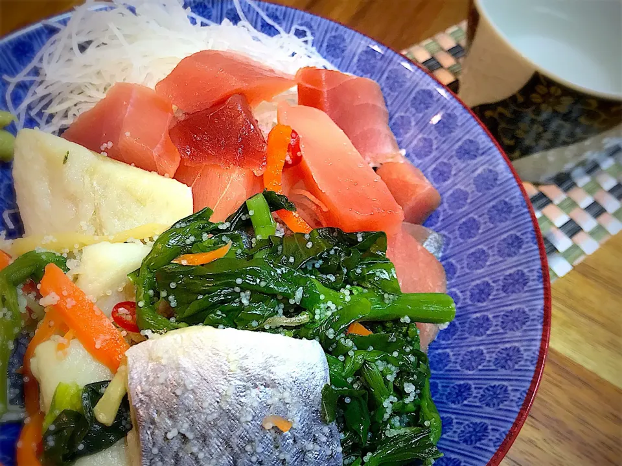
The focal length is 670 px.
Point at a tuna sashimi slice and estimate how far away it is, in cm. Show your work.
Location: (220, 80)
Edge pixels: (155, 85), (293, 77)
Span in pixels = sqrt((293 - 155)^2 + (85 - 77)^2) = 138 px
Real span ≈ 4.7 cm
Depth = focal length * real span / span in pixels = 670 * 4.7 / 138 = 22.8 cm
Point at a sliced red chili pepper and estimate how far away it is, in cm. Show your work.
Location: (293, 150)
Edge pixels: (291, 166), (295, 132)
Span in pixels = sqrt((295 - 291)^2 + (166 - 132)^2) = 34 px
Real span ≈ 1.2 cm
Depth = focal length * real span / span in pixels = 670 * 1.2 / 34 = 23.6 cm
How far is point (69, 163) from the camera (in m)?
0.206
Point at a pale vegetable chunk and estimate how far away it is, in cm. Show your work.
Location: (88, 190)
Edge pixels: (13, 173), (192, 211)
Span in pixels = sqrt((192 - 13)^2 + (211 - 173)^2) = 183 px
Real span ≈ 5.7 cm
Depth = focal length * real span / span in pixels = 670 * 5.7 / 183 = 20.9 cm
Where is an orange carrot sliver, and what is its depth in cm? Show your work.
Location: (276, 174)
Edge pixels: (273, 128), (295, 232)
Span in pixels = sqrt((295 - 273)^2 + (232 - 128)^2) = 106 px
Real span ≈ 3.5 cm
Depth = focal length * real span / span in pixels = 670 * 3.5 / 106 = 22.1 cm
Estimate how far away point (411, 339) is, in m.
0.201
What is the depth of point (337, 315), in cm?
19.0
